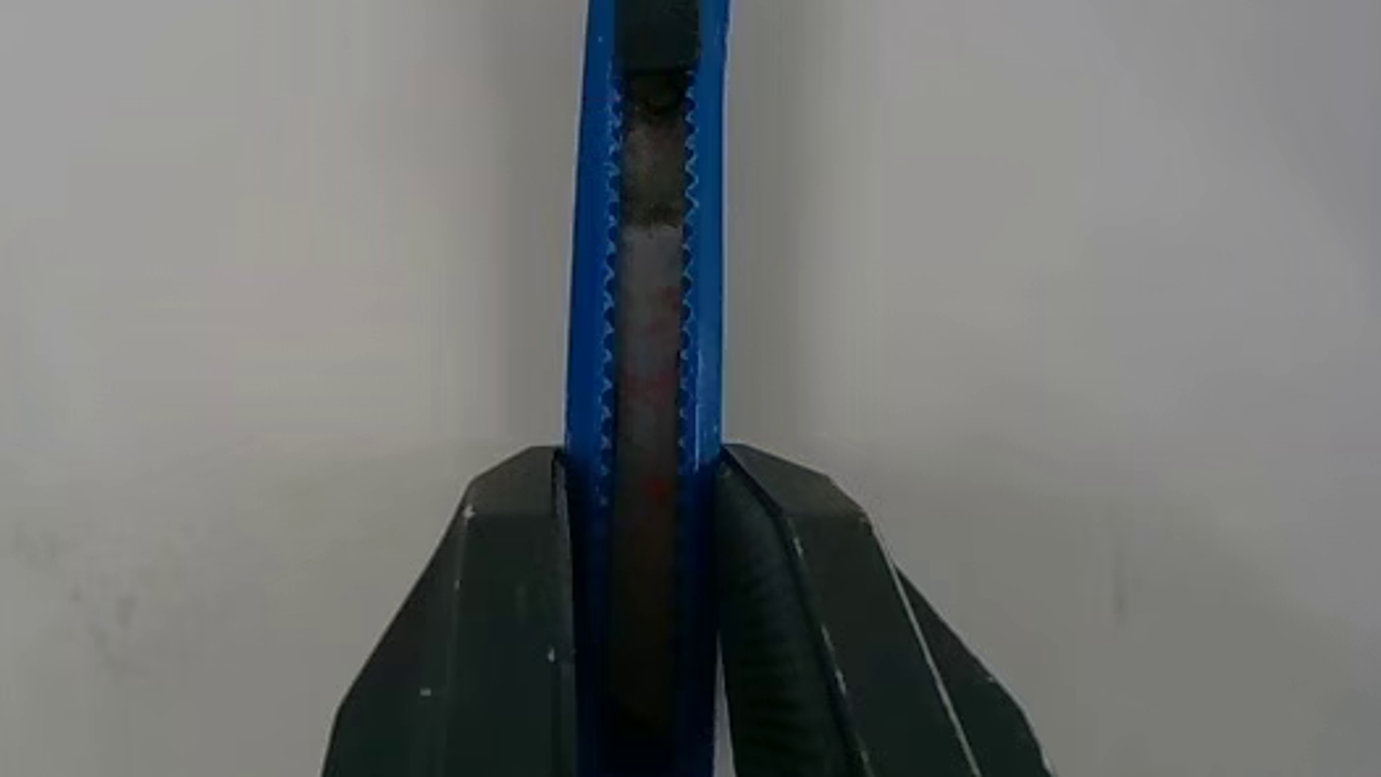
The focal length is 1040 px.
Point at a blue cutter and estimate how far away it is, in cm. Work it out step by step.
Location: (647, 284)
Edges: (568, 350), (720, 354)
Size in pixels = sqrt((720 - 568)**2 + (354 - 350)**2) = 152 px
Physical size ~ 1.4 cm
Distance = focal length * physical size / size in pixels = 1040 * 1.4 / 152 = 9.6 cm
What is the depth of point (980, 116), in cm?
10.6
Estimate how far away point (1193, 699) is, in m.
0.092
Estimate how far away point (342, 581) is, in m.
0.100
